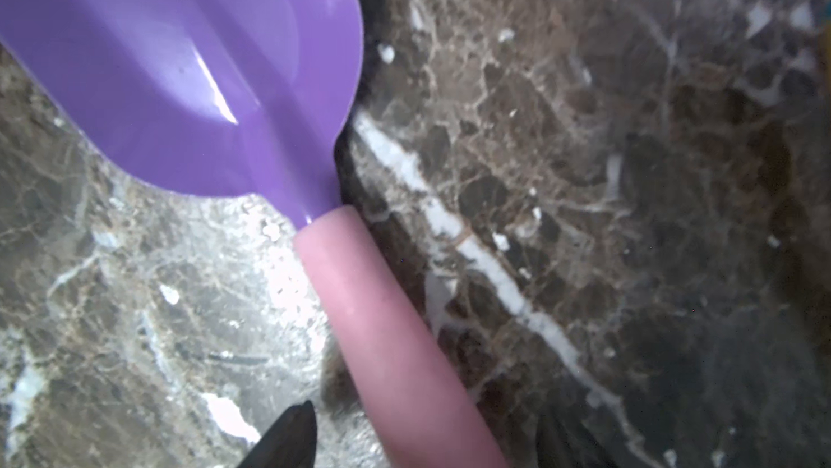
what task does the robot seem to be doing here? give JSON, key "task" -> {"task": "reaching for the toy shovel's handle to pick it up"}
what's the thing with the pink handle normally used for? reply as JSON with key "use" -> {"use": "digging and scooping, e.g. sand or soil"}
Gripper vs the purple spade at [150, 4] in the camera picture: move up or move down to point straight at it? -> up
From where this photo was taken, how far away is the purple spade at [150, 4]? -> roughly 88 millimeters
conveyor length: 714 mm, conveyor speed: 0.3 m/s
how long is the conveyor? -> 714 mm
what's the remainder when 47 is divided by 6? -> It's 5
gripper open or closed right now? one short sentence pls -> The gripper is open, with its two fingertips apart.
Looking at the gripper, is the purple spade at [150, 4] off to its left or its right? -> left
